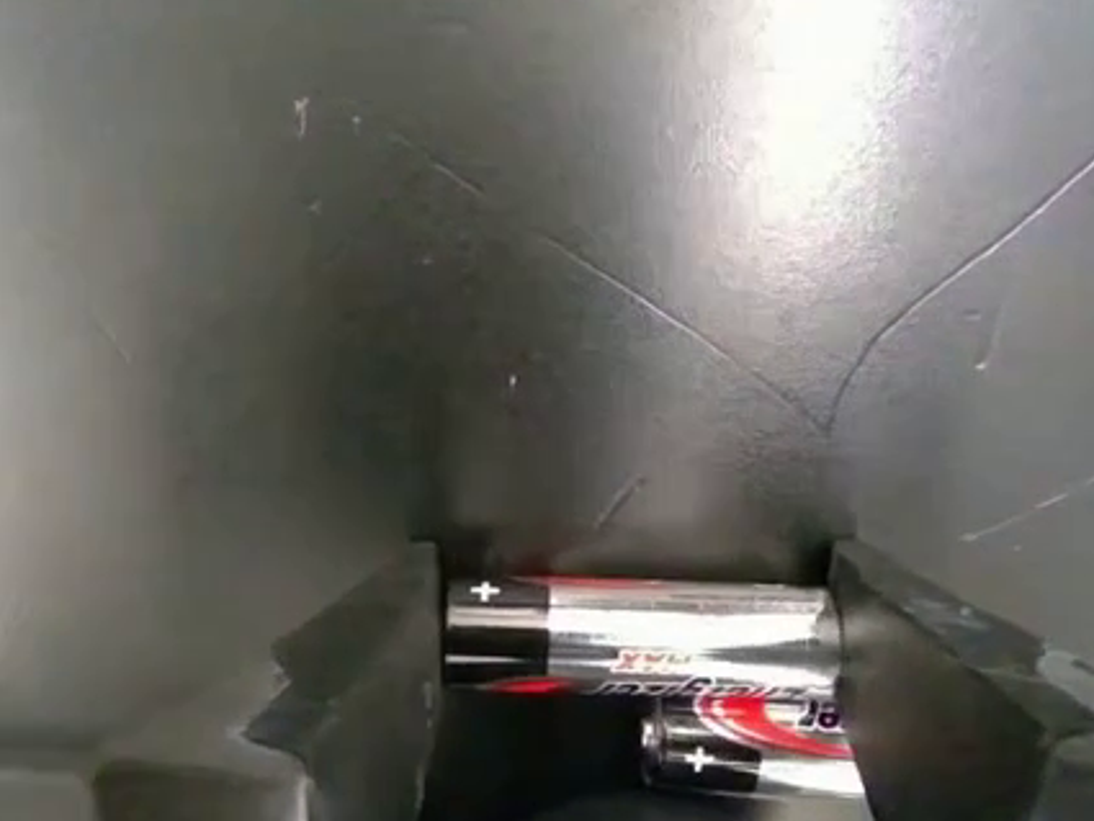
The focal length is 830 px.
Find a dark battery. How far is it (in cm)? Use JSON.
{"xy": [621, 636], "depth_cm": 10.5}
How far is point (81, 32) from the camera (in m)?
0.098
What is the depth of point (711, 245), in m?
0.105
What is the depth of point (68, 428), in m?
0.110
